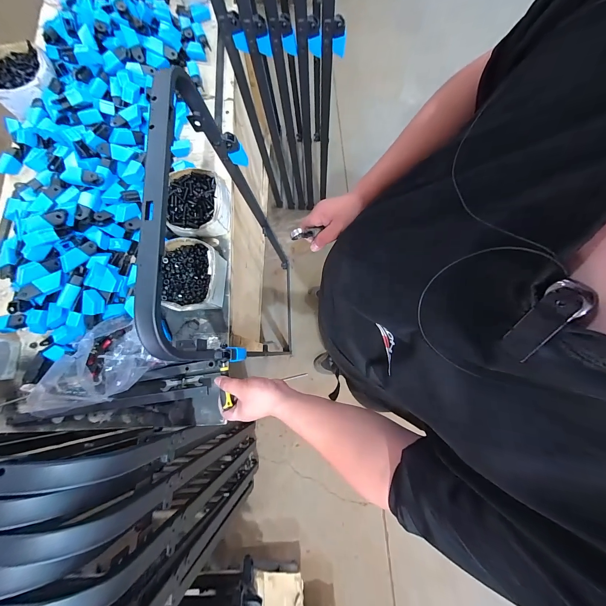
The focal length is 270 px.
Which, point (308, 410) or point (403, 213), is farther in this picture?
point (308, 410)

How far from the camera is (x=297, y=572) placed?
114.4 centimetres

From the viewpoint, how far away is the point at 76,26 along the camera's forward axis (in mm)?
747

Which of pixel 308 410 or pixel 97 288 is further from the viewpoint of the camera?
pixel 97 288

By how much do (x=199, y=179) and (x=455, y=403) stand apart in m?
0.690

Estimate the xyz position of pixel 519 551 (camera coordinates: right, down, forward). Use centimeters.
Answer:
(14.9, 17.1, 18.5)

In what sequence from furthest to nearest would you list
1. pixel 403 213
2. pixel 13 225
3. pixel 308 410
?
pixel 13 225 > pixel 308 410 > pixel 403 213

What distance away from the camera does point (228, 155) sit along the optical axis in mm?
635

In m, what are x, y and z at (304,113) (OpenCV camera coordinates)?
(0.007, -0.709, 1.004)

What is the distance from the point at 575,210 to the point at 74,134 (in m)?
0.949

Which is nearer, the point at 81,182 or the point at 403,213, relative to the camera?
the point at 403,213

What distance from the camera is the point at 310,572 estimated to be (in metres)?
1.186

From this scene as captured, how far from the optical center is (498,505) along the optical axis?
0.196m

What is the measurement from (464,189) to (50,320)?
82.2 centimetres

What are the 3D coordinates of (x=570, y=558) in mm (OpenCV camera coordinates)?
(156, 149, 156)

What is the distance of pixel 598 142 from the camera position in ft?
0.513

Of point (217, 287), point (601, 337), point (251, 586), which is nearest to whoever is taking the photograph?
point (601, 337)

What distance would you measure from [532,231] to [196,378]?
0.644 meters

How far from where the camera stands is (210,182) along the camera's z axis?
0.652 m

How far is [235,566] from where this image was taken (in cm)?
116.5

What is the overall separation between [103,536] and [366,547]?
4.548 feet

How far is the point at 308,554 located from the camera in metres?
1.220

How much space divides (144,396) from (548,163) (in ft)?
2.414
